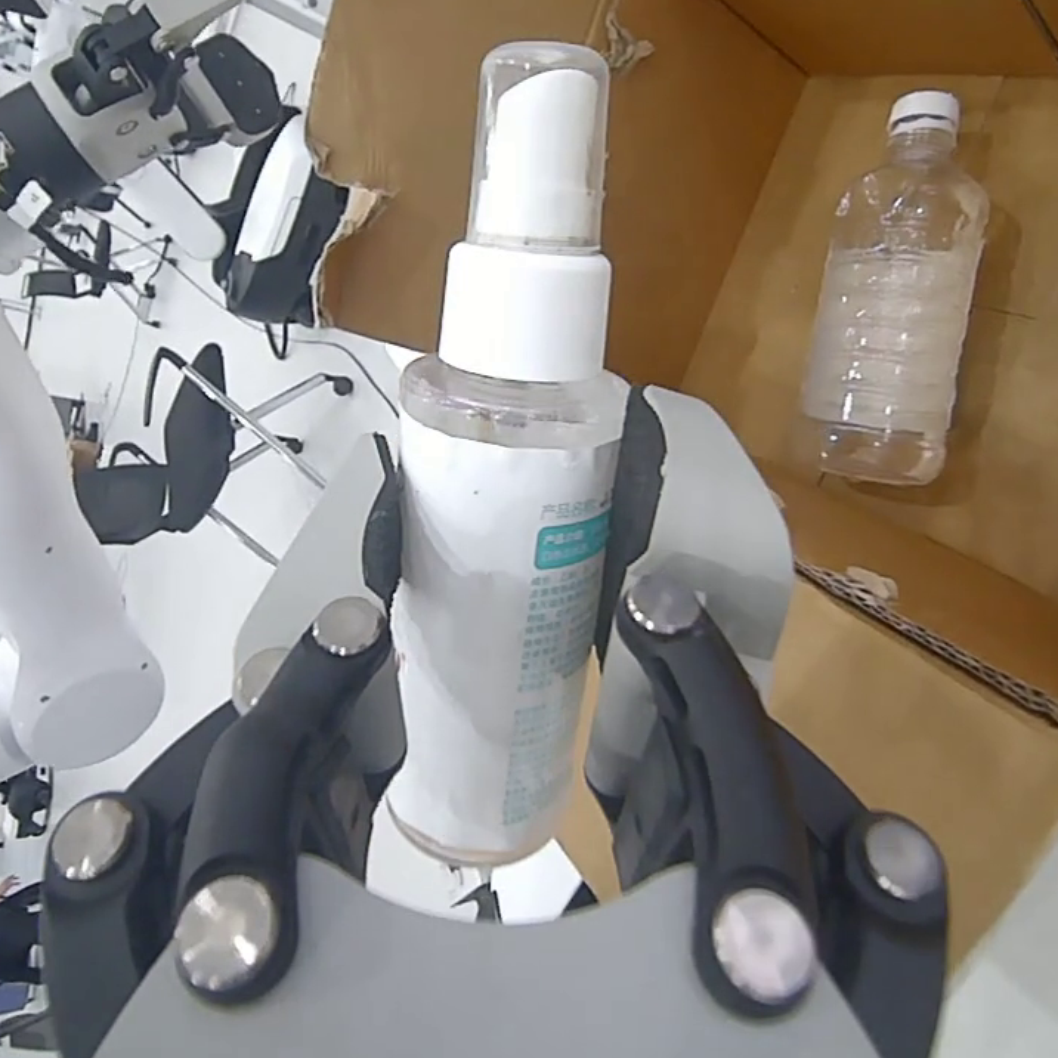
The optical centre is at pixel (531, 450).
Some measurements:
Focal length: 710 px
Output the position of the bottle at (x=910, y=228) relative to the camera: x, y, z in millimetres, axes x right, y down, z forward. (184, -106, 317)
